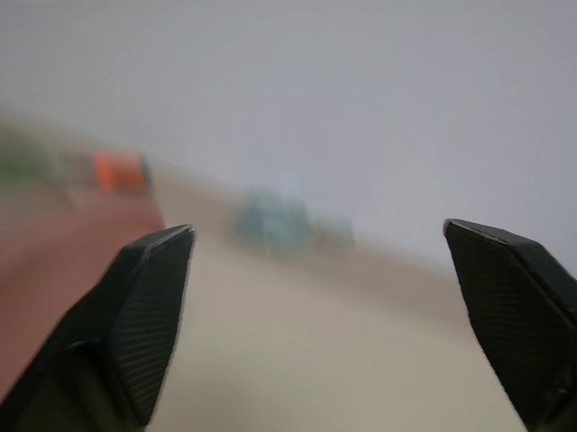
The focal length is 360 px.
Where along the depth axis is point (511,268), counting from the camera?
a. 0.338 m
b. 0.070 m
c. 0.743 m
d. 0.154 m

b

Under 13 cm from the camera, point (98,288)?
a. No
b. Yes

b

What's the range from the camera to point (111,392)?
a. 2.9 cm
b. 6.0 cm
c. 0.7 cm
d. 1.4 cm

b

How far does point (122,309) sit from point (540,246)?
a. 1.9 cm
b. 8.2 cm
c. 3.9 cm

b

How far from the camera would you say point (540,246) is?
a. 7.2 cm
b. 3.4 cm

a

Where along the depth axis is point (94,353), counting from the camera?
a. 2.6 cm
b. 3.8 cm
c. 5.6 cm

c

